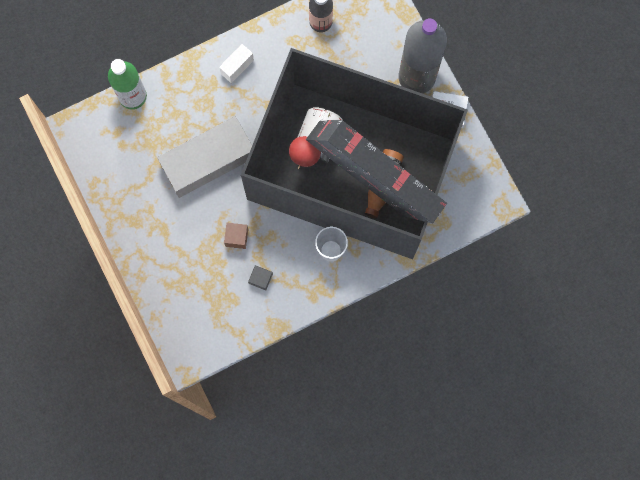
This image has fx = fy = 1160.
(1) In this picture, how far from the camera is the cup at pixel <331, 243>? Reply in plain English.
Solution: Approximately 2.60 m.
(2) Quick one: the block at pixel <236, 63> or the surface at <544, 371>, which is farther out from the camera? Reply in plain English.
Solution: The surface at <544, 371> is further.
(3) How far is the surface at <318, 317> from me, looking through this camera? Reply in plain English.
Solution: Somewhere near 2.58 m.
